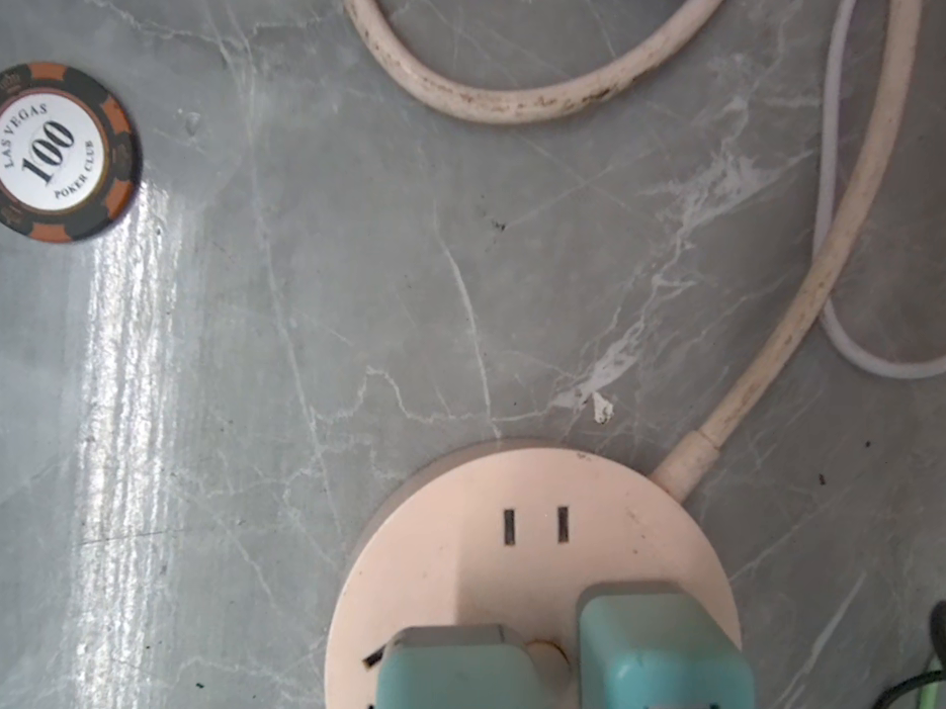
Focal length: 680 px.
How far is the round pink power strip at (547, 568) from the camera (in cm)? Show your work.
Real size ≈ 9.0 cm
Endpoints: (325, 665), (684, 509)
Apparent size = √((684 − 325)² + (665 − 509)²) = 391 px
Depth = focal length × real size ÷ apparent size = 680 × 9.0 ÷ 391 = 15.7 cm
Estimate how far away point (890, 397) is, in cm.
19.6
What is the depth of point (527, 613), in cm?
15.8
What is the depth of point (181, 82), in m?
0.17
